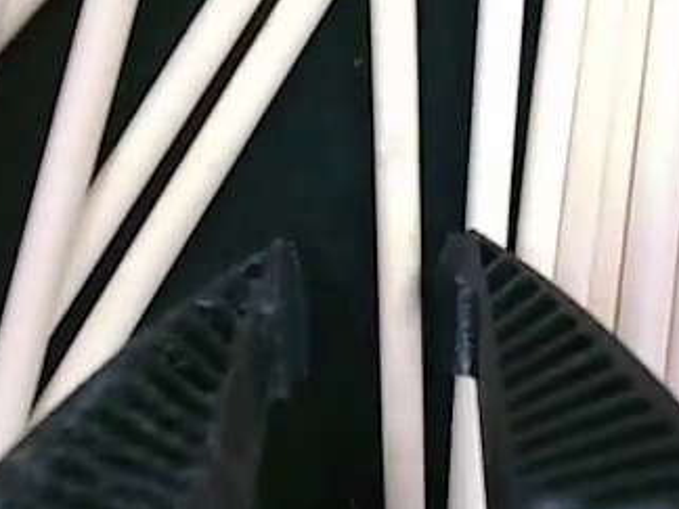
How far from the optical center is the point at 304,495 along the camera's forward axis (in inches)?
5.57

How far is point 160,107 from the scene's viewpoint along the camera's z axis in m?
0.122

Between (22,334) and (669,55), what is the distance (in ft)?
0.314

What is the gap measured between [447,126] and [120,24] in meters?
0.046

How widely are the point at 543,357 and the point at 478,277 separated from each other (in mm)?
15

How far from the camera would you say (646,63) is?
13.3 centimetres

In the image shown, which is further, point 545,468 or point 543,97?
point 543,97

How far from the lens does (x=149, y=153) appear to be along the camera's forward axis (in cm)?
12.3

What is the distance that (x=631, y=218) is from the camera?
0.454 feet

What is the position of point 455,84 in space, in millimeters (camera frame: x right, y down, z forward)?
(16, -24, 130)

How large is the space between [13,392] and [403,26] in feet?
0.228

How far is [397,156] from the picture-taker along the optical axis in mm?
129

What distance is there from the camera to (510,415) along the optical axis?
10.0cm

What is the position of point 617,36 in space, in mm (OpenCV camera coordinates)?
(39, -31, 131)

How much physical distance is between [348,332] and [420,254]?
15 mm

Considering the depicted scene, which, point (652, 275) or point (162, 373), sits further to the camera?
point (652, 275)

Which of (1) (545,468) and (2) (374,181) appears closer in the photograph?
(1) (545,468)

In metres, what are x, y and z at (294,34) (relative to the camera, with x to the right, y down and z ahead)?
(-0.006, -0.029, 0.124)

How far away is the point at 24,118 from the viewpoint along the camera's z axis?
123 mm

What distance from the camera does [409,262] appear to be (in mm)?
133

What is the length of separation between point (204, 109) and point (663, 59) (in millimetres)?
65
